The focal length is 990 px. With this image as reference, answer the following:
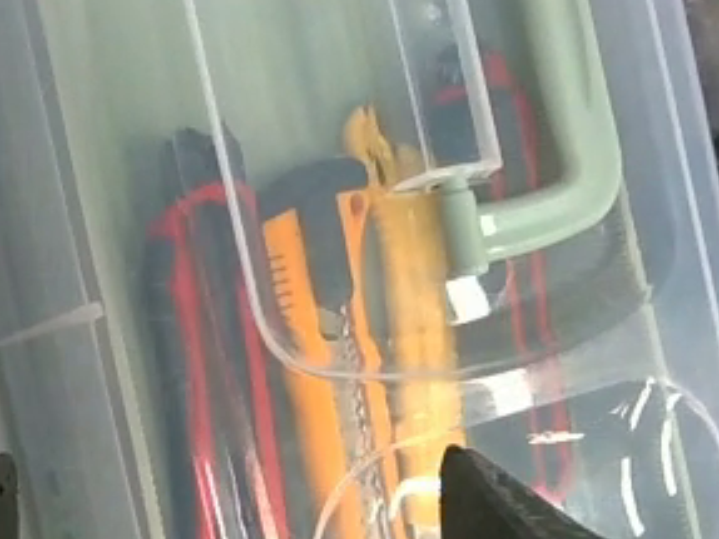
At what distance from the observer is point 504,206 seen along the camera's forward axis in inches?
10.16

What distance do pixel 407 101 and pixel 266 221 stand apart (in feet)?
0.172

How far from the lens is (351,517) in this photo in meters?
0.275

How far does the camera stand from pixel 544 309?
0.302 m

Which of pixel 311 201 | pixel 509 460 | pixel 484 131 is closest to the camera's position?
pixel 484 131

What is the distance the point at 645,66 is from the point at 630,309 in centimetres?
6.9

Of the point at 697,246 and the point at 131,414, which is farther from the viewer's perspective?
the point at 697,246

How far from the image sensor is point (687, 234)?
0.971ft

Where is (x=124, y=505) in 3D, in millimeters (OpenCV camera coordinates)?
(-55, 55, 222)

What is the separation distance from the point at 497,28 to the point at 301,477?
0.428 ft

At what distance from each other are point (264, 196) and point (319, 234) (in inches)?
0.75

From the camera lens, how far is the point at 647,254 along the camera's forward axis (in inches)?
11.68

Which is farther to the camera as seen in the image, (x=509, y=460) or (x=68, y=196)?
(x=509, y=460)

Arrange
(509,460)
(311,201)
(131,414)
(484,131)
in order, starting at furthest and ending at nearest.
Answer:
(509,460) → (311,201) → (484,131) → (131,414)

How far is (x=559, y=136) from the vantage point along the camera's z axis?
27.2 centimetres

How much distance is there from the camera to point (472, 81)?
10.05 inches

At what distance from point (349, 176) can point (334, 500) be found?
0.300ft

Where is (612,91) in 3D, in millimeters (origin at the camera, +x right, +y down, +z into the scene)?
(70, -49, 290)

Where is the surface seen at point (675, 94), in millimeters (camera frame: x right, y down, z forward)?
(89, -49, 297)

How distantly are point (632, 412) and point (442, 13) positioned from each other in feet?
0.433

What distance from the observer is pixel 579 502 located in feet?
1.009

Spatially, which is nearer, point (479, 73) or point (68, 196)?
point (68, 196)

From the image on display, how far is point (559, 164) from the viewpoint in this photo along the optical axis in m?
0.271
